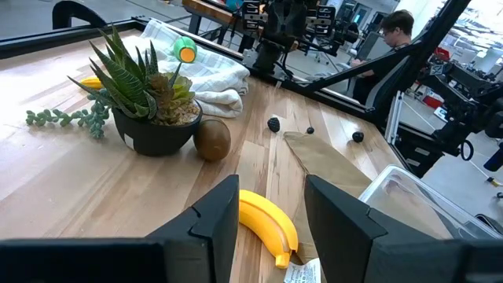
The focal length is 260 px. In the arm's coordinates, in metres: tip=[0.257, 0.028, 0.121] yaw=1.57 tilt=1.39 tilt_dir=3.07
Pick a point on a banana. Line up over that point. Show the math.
Banana: at (269, 224)
Spot straight below the gripper: below the image
Error right in the image ~ 0.049 m
Error up in the image ~ 0.090 m
Image right, in the arm's axes = (cos(yaw), sin(yaw)) = (cos(1.57), sin(1.57)) = (0.001, 1.000)
Image up, in the arm's axes = (-sin(yaw), cos(yaw)) = (-1.000, 0.001)
Move = error right * image right + error up * image up = 0.049 * (0.001, 1.000) + 0.090 * (-1.000, 0.001) = (-0.090, 0.049) m
Target = tip + move = (0.257, 0.028) + (-0.090, 0.049) = (0.167, 0.077) m
Distance to move = sqrt((-0.090)**2 + 0.049**2) = 0.102 m
Lined up already (within 0.02 m)? 0.102 >= 0.02, so no
